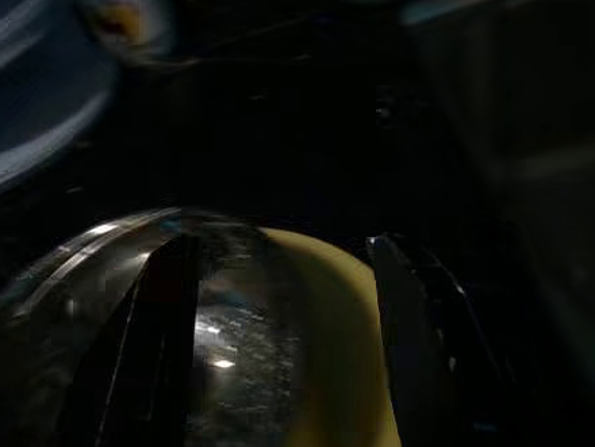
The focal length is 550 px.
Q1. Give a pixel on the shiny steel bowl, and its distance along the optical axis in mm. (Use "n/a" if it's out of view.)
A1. 37,363, 221 millimetres

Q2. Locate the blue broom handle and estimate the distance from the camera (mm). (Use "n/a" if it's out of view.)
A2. n/a

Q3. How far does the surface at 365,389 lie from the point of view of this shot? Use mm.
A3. 225 millimetres

